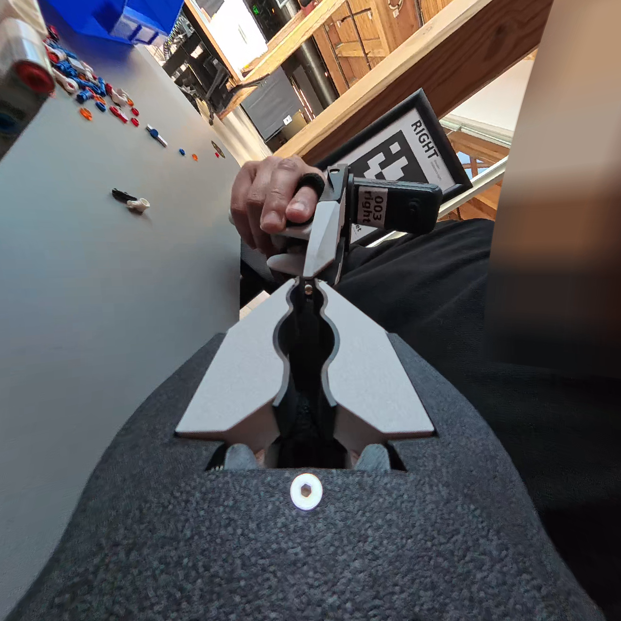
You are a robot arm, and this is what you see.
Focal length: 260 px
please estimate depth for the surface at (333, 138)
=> 71.2 centimetres.
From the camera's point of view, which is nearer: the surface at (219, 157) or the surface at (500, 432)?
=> The surface at (500, 432).
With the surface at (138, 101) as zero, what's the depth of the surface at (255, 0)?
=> 439.7 centimetres.
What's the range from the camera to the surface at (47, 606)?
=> 4.0 centimetres.
